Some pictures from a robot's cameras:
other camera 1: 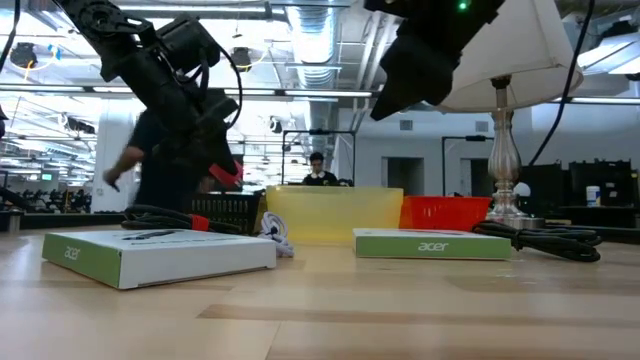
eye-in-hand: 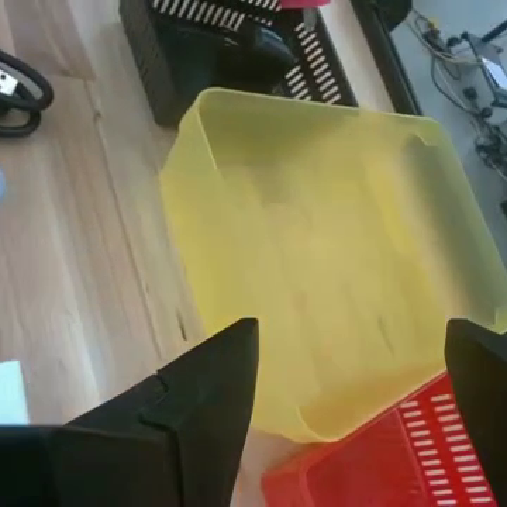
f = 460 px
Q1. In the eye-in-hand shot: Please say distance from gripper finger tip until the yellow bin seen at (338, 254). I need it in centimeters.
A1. Around 24.8 centimetres to the yellow bin seen at (338, 254).

